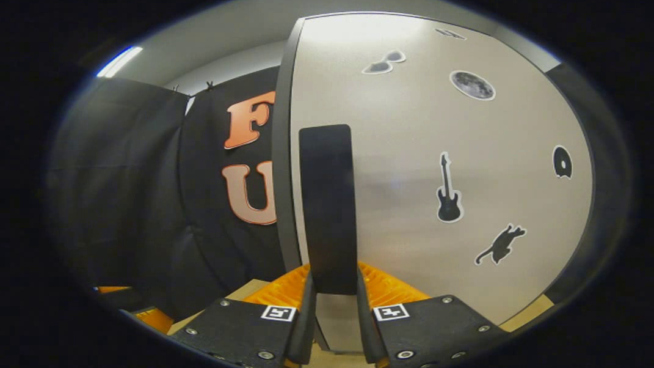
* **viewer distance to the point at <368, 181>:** 15cm
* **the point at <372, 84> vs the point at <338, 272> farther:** The point at <372, 84>
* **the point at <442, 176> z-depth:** 14cm
